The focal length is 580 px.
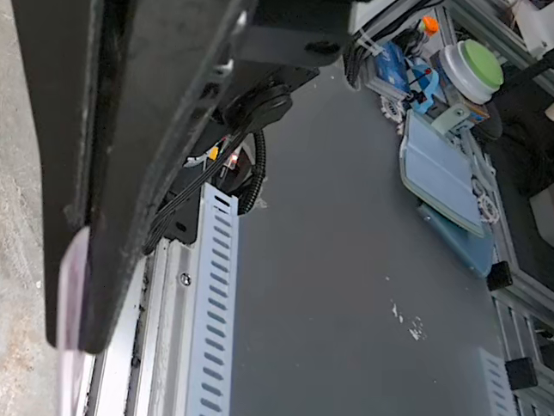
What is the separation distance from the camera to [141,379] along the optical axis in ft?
1.343

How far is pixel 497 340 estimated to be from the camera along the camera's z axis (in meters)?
0.804

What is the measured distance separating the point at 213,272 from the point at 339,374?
0.149 meters

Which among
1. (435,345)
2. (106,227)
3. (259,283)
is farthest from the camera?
(435,345)

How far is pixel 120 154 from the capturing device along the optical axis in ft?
0.321

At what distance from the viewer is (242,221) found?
55.9cm

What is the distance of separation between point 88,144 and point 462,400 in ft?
2.154

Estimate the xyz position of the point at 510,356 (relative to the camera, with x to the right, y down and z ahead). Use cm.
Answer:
(24.0, 15.5, 80.8)

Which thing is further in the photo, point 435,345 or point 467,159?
point 467,159

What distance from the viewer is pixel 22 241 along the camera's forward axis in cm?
37.8

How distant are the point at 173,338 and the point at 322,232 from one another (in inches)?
9.47

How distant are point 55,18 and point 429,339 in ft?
2.129

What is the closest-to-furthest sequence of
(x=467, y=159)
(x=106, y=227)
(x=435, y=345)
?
1. (x=106, y=227)
2. (x=435, y=345)
3. (x=467, y=159)

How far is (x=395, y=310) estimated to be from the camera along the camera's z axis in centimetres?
67.7

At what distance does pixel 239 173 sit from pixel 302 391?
0.186 metres

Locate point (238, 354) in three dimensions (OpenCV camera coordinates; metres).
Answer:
(-0.035, 0.110, 0.487)

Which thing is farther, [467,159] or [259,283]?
[467,159]

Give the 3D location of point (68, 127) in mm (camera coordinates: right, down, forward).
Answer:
(-36, -13, 96)

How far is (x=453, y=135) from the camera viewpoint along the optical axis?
0.944 metres

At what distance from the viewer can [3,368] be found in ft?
1.096

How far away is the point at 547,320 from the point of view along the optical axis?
0.905 meters

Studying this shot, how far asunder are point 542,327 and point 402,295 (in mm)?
295
